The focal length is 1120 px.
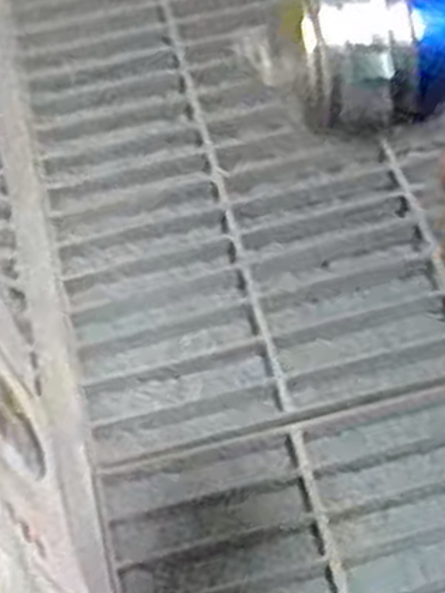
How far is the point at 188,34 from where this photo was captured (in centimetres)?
136.9

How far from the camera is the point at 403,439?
1016 mm

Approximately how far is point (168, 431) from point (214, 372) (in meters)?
0.076

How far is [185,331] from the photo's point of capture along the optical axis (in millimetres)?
1112

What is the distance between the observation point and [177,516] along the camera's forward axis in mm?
988

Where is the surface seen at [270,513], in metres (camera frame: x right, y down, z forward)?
(0.042, 0.192, 0.983)

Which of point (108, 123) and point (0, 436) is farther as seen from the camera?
point (108, 123)

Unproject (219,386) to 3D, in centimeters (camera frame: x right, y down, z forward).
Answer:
(-0.3, 8.6, 106.9)

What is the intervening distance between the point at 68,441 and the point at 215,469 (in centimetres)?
13.7

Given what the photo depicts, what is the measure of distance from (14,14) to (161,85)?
0.680 ft

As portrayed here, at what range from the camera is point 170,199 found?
1223 mm

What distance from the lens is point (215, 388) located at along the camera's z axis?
1.068 metres

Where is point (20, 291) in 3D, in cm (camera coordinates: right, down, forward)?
(-20.1, -0.4, 114.2)

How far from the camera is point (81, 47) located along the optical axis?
1.367 meters

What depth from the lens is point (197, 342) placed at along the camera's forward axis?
1105 millimetres

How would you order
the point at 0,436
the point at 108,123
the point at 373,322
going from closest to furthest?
the point at 0,436, the point at 373,322, the point at 108,123

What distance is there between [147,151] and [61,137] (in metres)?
0.100

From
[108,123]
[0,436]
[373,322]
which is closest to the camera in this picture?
[0,436]

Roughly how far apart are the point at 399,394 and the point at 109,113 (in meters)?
0.494

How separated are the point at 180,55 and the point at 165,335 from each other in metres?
0.394

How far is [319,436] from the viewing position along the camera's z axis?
3.361ft

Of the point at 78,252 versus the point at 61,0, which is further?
the point at 61,0
